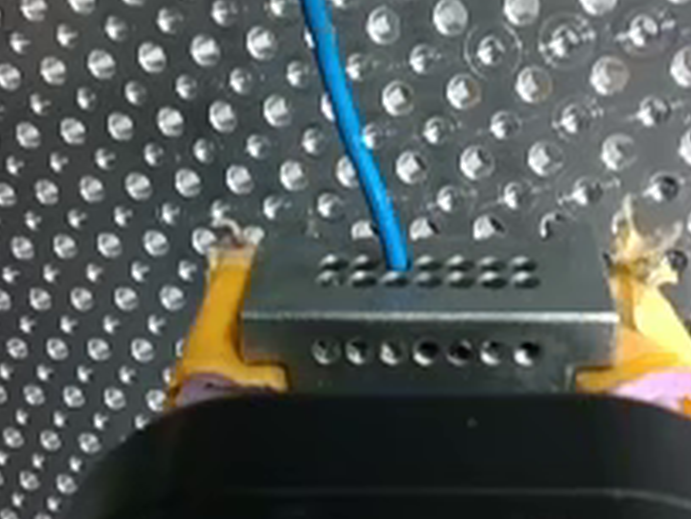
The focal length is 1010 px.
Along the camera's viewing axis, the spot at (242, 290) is 5.2 in out.
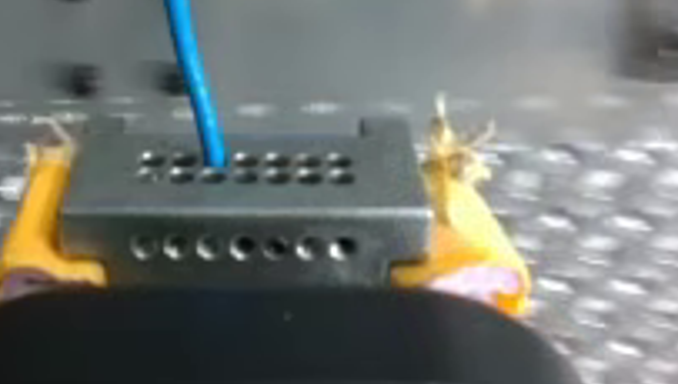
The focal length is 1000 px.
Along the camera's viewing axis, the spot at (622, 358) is 12.4 in out.
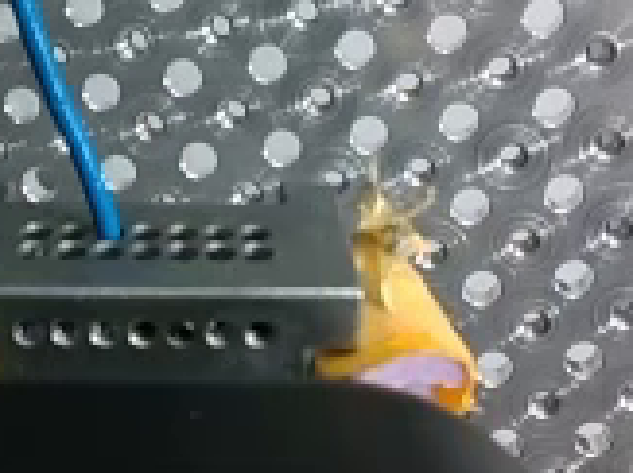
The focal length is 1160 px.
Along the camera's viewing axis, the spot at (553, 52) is 10.4 in out.
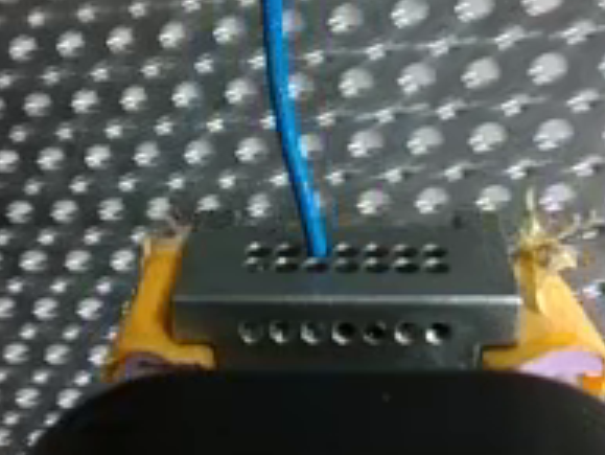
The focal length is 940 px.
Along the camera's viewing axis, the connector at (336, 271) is 4.8 in out.
